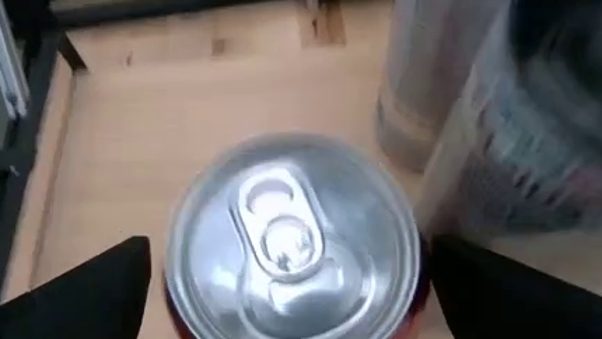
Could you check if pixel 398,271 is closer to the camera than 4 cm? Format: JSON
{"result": false}
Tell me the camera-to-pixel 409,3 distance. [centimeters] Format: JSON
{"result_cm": 16.1}
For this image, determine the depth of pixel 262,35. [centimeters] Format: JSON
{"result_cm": 47.3}
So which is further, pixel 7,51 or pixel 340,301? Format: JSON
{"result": "pixel 7,51"}
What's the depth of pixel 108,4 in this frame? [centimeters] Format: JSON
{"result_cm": 49.0}
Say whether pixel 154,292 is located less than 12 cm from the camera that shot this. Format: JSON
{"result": false}
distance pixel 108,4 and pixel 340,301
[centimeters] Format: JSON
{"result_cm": 50.9}
